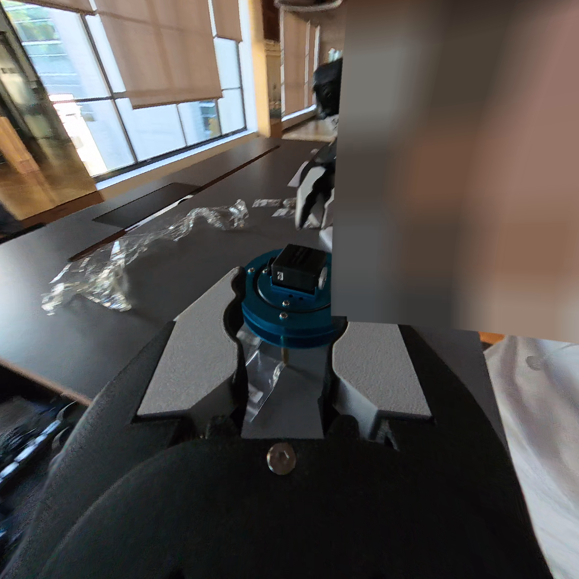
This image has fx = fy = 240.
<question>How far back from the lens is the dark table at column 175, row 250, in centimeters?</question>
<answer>41.4</answer>
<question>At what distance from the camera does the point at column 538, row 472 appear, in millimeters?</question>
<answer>209</answer>
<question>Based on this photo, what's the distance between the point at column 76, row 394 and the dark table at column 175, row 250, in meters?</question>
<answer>0.248</answer>
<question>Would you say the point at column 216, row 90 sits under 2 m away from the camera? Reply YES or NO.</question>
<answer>NO.</answer>
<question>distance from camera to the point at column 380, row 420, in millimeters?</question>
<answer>62</answer>
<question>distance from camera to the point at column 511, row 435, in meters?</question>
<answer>0.233</answer>
